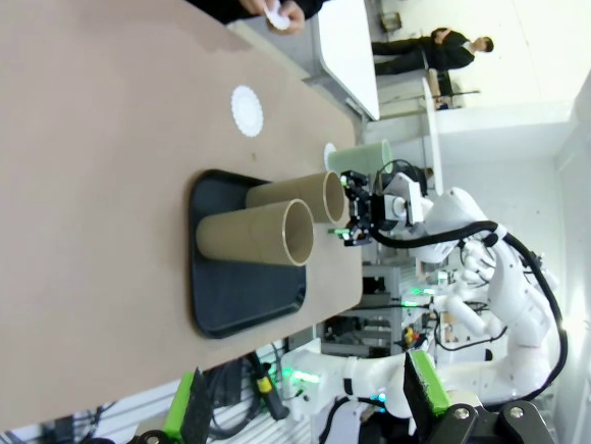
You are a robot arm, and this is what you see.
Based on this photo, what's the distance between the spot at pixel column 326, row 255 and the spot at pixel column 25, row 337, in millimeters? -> 731 millimeters or so.
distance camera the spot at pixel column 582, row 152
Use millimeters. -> 2811 millimeters.
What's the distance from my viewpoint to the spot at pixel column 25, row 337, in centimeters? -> The depth is 29.3 centimeters.
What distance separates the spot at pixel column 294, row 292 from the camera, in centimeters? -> Around 78.2 centimeters.
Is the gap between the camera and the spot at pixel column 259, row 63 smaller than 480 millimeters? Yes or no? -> no
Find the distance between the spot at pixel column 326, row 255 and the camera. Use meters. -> Roughly 0.932 meters.
